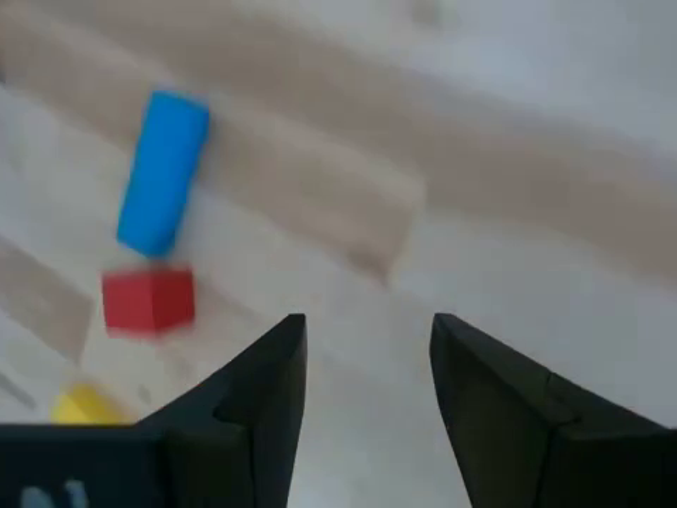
Input: how far between the blue bar at [164, 172] and pixel [151, 68]
Give it in inches. Leave out the unit.
Output: 2.2
Input: Pixel [347, 443] and pixel [416, 55]: distance (inches)? Leave out the unit.
Output: 6.7
Input: Report the point-to-point distance between pixel [35, 243] and pixel [553, 188]. Give it in inches. Leave out the unit.
Output: 11.0
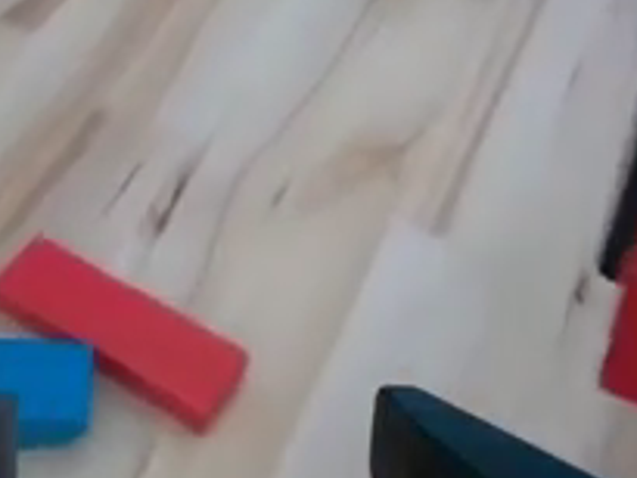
Input: how far between pixel [293, 398] and pixel [284, 203]
Give it in inches. Leave out the unit.
Output: 3.4
Input: Pixel [570, 293] and pixel [610, 26]: distance (inches)? Leave out the unit.
Output: 6.3
Input: Report the point-to-point distance between pixel [430, 138] and pixel [452, 175]. Give it in inches. Leave out the unit.
Output: 0.8
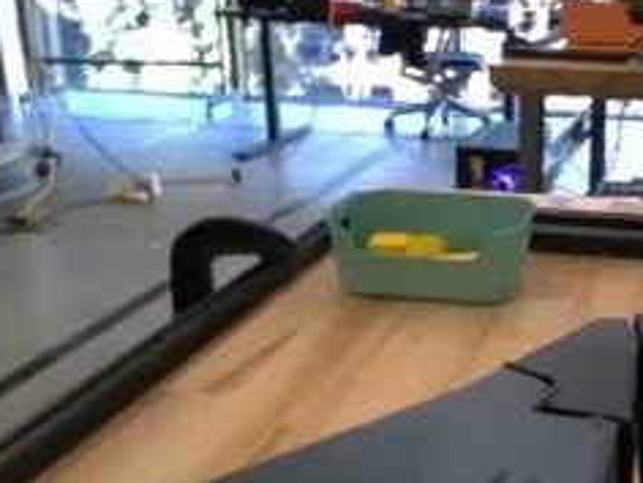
Input: how far between the green bin at [434, 249] and pixel [230, 200]
Give it in inches. Leave out the unit.
Output: 133.7
Input: Pixel [434, 244] and pixel [99, 206]: distance (inches)? Leave out the unit.
Output: 149.6
Input: Report the point-to-point distance between pixel [69, 282] and pixel [292, 405]. Give it in inches. Leave out the unit.
Output: 117.3
